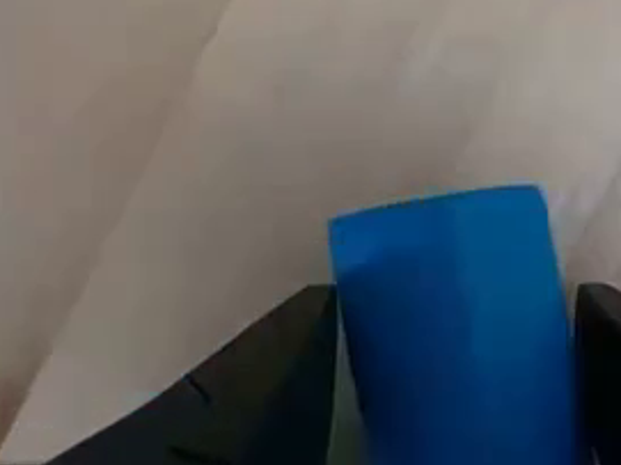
depth to the point at (438,83) (cm)	11.6
excess range of the point at (351,150) relative to the point at (266,459) (cm)	4.9
depth of the point at (525,399) (cm)	9.2
distance the point at (525,399) to the point at (452,188) (cm)	3.7
the point at (83,205) depth (from camera) (cm)	13.1
the point at (390,427) camera range (cm)	9.8
camera-to-point at (452,188) distance (cm)	11.6
